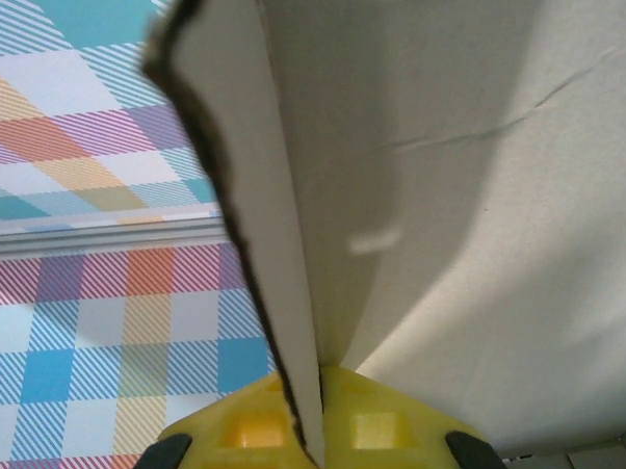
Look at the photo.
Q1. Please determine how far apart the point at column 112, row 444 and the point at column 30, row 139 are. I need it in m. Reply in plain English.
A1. The segment joining the point at column 112, row 444 and the point at column 30, row 139 has a length of 0.495 m.

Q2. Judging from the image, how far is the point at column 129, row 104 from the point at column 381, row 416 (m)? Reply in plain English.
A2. A string stretched from the point at column 129, row 104 to the point at column 381, row 416 would measure 0.454 m.

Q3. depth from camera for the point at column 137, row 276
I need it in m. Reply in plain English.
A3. By my estimate, the point at column 137, row 276 is 0.756 m from the camera.

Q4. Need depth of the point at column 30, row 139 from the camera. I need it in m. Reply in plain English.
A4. The depth of the point at column 30, row 139 is 0.485 m.

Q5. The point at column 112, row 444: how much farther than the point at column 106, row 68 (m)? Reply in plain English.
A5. Along the viewing axis, the point at column 112, row 444 lies beyond the point at column 106, row 68 by 0.282 m.

